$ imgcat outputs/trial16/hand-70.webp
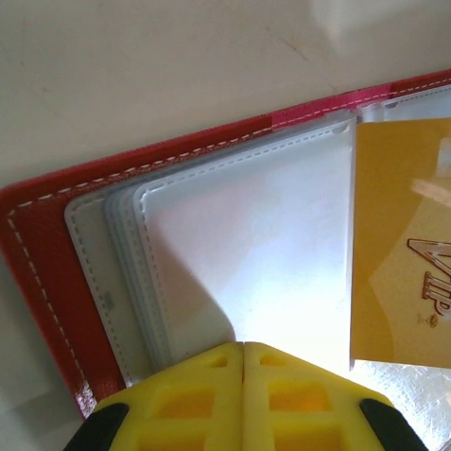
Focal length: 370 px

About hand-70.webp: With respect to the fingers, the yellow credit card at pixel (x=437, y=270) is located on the right.
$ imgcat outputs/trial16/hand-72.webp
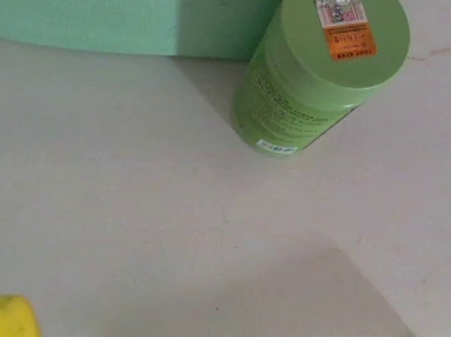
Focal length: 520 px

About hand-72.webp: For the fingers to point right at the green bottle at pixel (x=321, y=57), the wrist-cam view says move up.
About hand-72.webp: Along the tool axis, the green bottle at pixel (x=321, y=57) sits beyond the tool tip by 99 millimeters.
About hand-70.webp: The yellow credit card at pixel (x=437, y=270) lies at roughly 105 millimeters from the camera.
